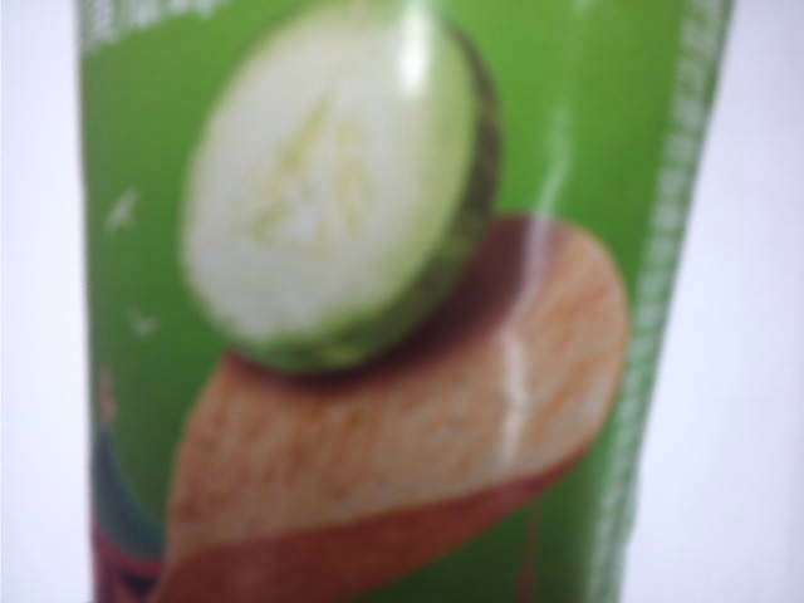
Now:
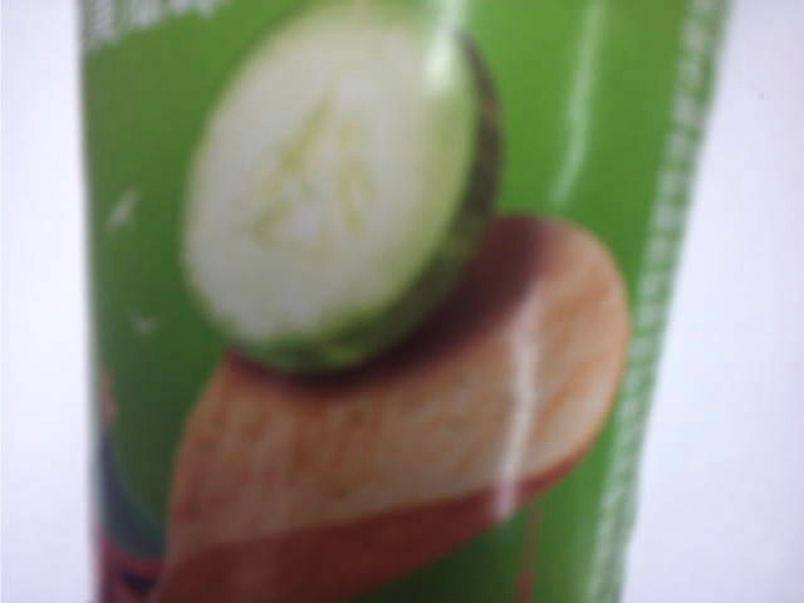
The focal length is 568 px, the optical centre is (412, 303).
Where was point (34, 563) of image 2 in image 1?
out of view
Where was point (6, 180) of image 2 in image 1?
[29, 489]
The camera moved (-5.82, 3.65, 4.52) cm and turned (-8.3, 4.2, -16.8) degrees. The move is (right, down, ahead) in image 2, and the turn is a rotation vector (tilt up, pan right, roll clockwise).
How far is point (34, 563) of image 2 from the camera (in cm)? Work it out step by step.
In image 1: out of view, so can't triangulate
Estimated depth ≈ 23.0 cm
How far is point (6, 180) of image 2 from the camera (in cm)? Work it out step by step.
In image 1: (29, 489)
Lens distortion: small
Without the rotation = (29, 489) rotated by (8.3, -4.2, 16.8) degrees = (-52, 284)
Parallax in y = 284 − 180 = 104 px
Pixels from centre = 284 − 303 = -19 px
Depth = (focal length × move down − pixels from centre × move ahead) ÷ parallax = (568 × 3.65 − (-19) × 4.52) ÷ 104 = (2073.2 − (-85.88)) ÷ 104 = 2159.08 ÷ 104 = 20.8 cm
